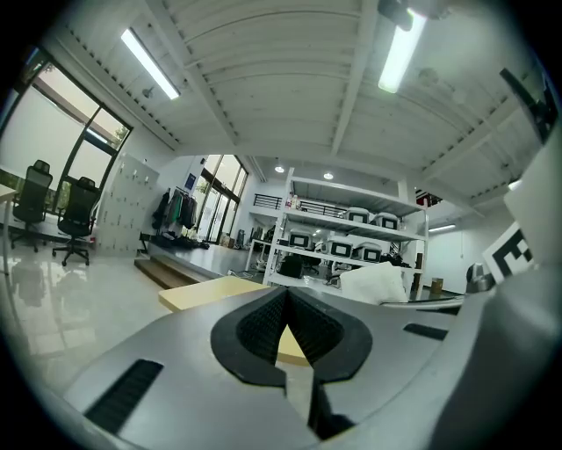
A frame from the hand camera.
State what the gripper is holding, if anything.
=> Nothing visible
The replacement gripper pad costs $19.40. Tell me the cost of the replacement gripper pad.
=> The replacement gripper pad costs $19.40.
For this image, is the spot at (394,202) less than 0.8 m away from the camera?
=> No.
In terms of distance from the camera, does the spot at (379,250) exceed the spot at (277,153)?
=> No.
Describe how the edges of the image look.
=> Dark, with rounded fisheye vignetting
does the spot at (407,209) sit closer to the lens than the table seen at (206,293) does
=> No.
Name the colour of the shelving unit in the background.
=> White
